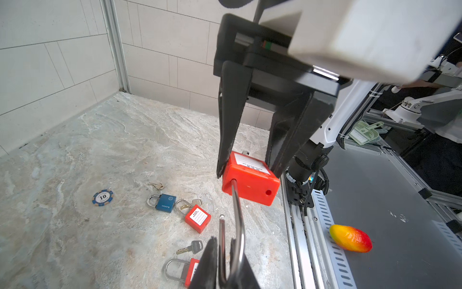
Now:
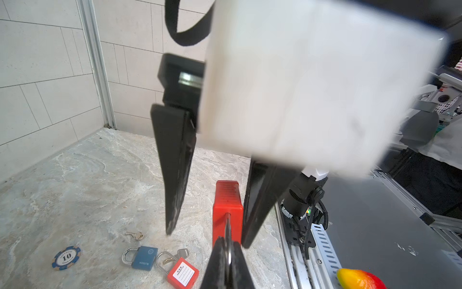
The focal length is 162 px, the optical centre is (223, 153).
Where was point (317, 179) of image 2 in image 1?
[324, 146]
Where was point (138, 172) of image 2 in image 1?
[155, 134]
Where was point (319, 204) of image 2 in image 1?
[322, 173]
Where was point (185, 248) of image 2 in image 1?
[198, 198]
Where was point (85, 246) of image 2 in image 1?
[116, 190]
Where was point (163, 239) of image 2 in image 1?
[180, 191]
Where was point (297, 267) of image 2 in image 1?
[294, 221]
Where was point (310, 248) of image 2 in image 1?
[308, 208]
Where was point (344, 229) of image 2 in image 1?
[342, 196]
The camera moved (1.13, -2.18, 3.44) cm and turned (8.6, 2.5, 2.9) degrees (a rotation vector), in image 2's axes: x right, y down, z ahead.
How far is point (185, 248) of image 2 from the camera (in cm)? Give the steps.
Match in image 1: (198, 198)
Lens distortion: small, but non-square pixels can throw off triangulation
Estimated depth: about 35.7 cm
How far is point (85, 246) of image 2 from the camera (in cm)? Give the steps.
Match in image 1: (116, 190)
Lens distortion: small, but non-square pixels can throw off triangulation
Estimated depth: about 32.9 cm
